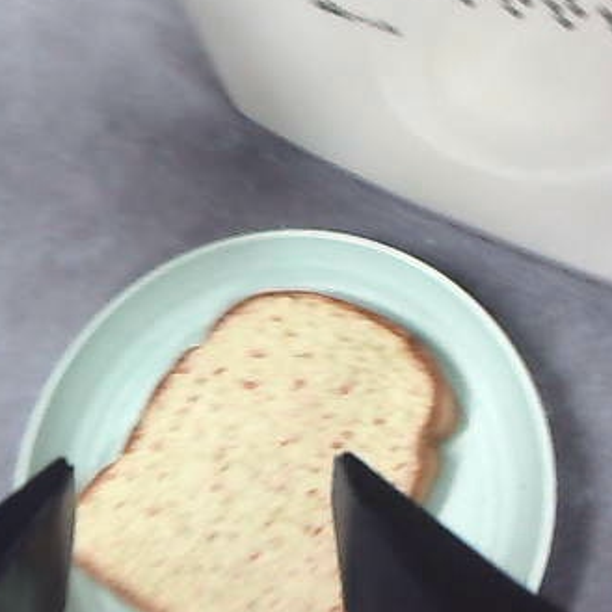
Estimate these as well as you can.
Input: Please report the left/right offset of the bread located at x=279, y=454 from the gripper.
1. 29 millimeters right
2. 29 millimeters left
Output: 1. 29 millimeters right
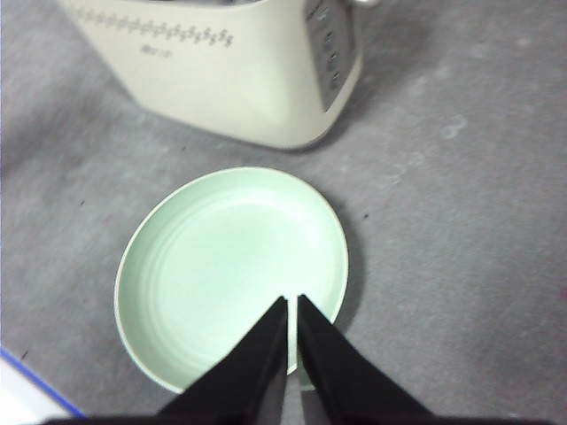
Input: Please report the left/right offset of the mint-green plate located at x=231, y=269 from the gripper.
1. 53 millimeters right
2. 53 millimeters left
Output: 2. 53 millimeters left
